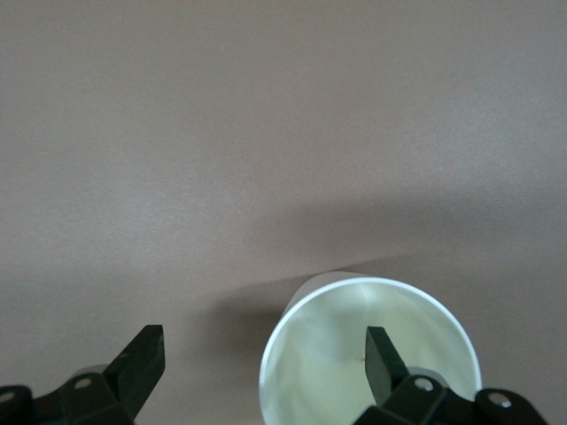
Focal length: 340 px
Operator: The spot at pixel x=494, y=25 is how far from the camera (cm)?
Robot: 20.1 cm from the camera.
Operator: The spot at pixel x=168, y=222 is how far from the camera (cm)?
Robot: 20.1 cm from the camera.
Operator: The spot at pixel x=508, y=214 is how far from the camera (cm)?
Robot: 20.1 cm from the camera.
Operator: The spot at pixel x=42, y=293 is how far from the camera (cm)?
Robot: 20.1 cm from the camera.
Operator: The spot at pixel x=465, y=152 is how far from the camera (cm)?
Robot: 20.1 cm from the camera.
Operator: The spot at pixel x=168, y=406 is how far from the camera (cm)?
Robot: 20.0 cm from the camera.
